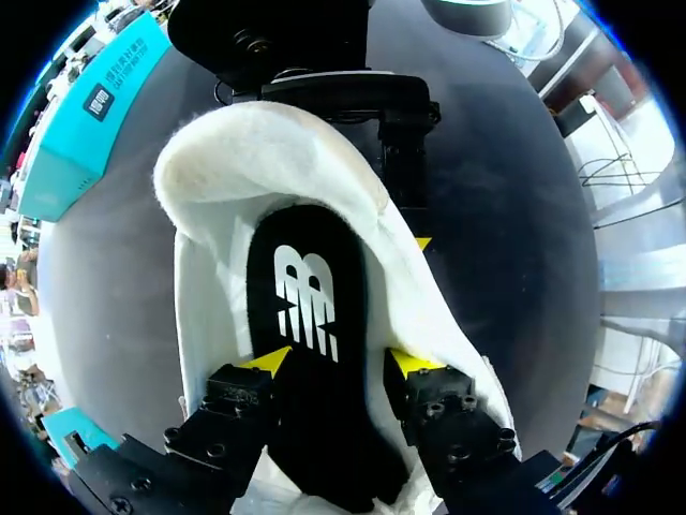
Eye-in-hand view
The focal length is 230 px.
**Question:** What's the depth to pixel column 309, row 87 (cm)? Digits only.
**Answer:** 7.6

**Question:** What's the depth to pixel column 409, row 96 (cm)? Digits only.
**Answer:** 7.4

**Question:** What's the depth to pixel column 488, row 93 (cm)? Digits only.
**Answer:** 16.3

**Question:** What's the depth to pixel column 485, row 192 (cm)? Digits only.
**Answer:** 15.1

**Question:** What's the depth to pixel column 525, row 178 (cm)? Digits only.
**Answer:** 15.3

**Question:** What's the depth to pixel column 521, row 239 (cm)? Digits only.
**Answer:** 14.7

